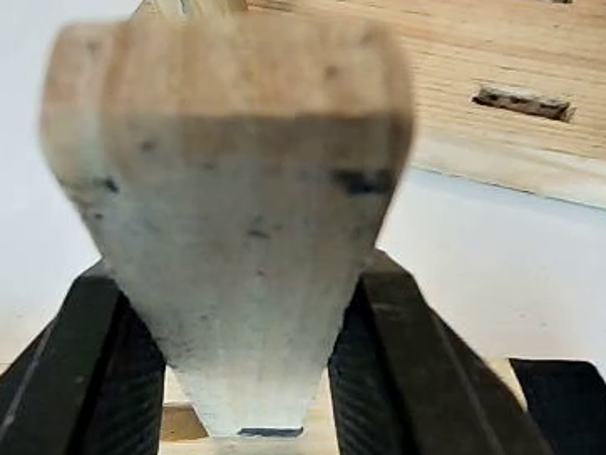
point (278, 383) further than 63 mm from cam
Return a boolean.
true

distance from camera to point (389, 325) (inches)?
2.7

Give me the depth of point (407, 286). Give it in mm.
74

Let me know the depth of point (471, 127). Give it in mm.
218

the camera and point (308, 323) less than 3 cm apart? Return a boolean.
false

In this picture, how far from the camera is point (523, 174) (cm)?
22.3

